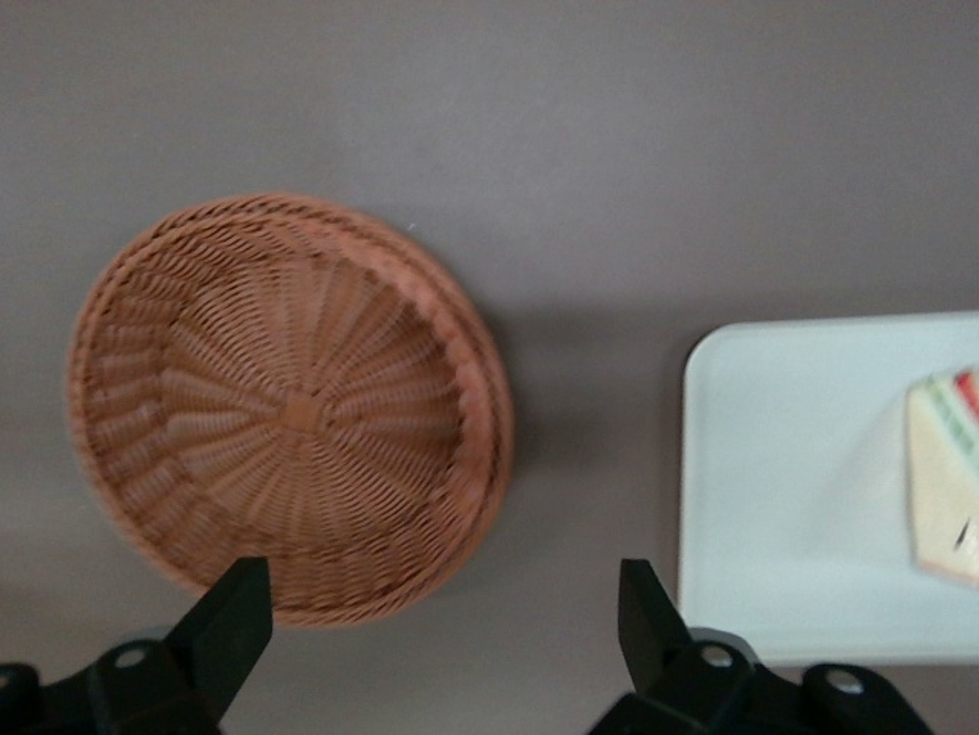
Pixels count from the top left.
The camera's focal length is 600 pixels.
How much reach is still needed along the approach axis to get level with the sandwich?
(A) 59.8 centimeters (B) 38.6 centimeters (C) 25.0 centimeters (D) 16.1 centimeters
(C) 25.0 centimeters
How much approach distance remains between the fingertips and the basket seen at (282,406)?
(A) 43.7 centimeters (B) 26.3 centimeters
(B) 26.3 centimeters
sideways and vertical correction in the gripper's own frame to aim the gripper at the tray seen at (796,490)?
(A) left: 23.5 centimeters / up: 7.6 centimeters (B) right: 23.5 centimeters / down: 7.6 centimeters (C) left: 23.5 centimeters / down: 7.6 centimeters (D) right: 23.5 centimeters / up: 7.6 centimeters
(B) right: 23.5 centimeters / down: 7.6 centimeters
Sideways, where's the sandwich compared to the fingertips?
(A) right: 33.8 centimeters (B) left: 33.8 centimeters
(A) right: 33.8 centimeters
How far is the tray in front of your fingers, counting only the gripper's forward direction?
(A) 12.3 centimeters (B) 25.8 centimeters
(B) 25.8 centimeters
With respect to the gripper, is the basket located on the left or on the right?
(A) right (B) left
(B) left
